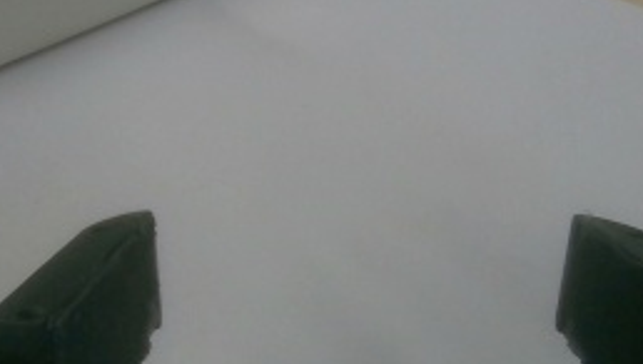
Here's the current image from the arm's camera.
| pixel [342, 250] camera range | 23.0cm |
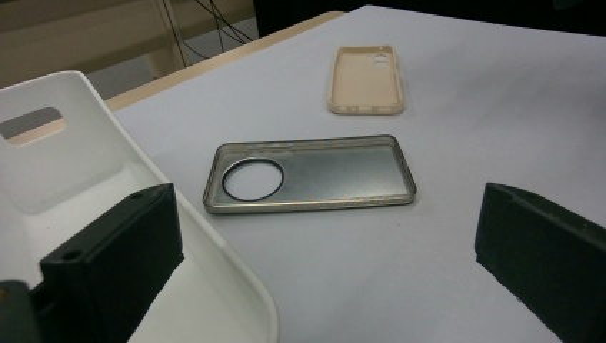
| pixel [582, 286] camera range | 6.4cm |
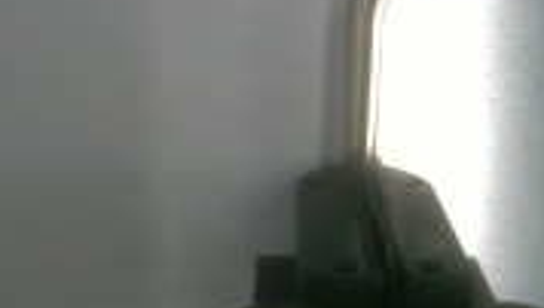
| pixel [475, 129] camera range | 11.2cm |
